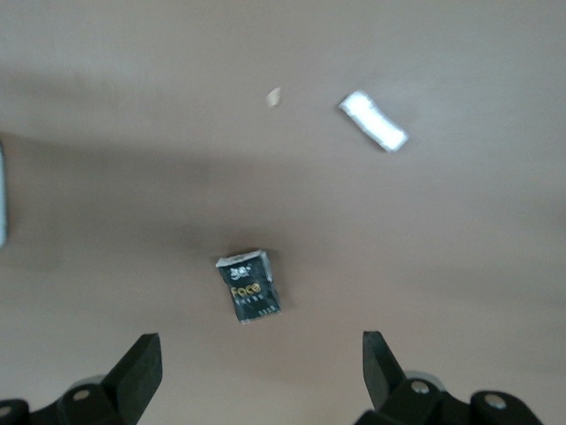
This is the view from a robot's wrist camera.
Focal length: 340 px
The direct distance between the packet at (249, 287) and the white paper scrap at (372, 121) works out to 209 mm.
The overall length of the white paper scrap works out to 73 mm.
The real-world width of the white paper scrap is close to 25 mm.
